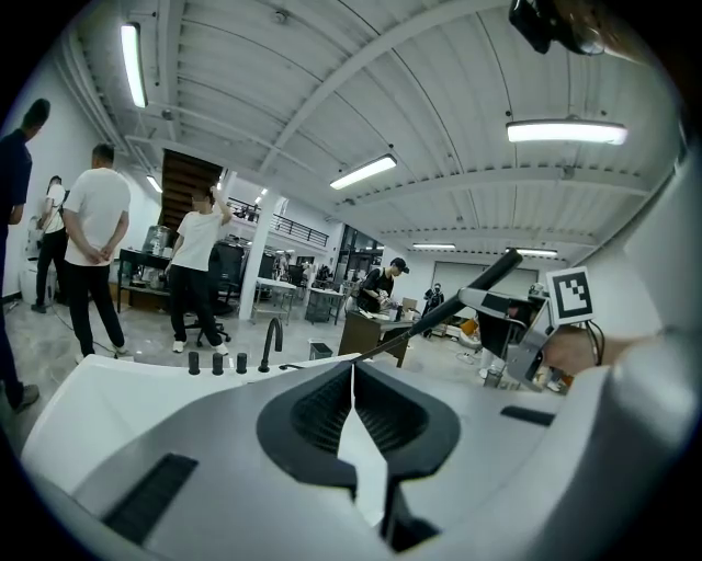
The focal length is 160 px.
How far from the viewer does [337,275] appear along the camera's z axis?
18.805 ft

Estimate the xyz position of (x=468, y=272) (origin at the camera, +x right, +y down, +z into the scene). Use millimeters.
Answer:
(3608, -253, 4412)

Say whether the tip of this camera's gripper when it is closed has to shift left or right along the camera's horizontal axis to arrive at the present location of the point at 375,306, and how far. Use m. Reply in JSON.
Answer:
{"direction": "right", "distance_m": 0.321}

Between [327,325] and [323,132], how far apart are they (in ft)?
11.816

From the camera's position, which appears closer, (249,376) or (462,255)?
(249,376)

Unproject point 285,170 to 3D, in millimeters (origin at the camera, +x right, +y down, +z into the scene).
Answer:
(-1216, -2093, 2686)

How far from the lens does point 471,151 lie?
4.673 ft

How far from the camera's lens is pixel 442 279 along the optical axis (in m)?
4.878

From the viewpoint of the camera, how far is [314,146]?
2.011 metres

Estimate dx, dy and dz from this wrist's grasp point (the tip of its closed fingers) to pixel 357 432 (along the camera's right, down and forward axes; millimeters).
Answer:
(18, 518, 384)

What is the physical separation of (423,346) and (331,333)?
7.089 ft

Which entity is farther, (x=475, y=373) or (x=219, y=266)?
(x=475, y=373)

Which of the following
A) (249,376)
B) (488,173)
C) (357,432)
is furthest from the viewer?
(488,173)

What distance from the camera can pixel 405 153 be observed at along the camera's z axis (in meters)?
1.840

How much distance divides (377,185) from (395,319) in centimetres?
236.5

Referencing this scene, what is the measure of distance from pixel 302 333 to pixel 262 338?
2.531ft

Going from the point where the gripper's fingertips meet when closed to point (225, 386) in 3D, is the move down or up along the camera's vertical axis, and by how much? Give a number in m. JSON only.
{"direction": "down", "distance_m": 0.363}

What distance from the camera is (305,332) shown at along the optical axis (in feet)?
9.777

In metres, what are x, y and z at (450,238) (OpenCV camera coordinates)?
(2.464, -1.044, 3.658)

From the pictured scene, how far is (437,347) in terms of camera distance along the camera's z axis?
3.589 metres

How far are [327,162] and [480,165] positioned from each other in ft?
7.412

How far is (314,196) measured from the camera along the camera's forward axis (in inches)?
136.55

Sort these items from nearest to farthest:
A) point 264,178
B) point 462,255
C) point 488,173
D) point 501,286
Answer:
point 488,173 → point 264,178 → point 501,286 → point 462,255

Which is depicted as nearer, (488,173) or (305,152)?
(488,173)

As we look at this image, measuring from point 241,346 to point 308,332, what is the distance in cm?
138.1

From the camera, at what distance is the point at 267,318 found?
10.403 ft

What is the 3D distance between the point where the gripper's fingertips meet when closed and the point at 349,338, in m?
1.783
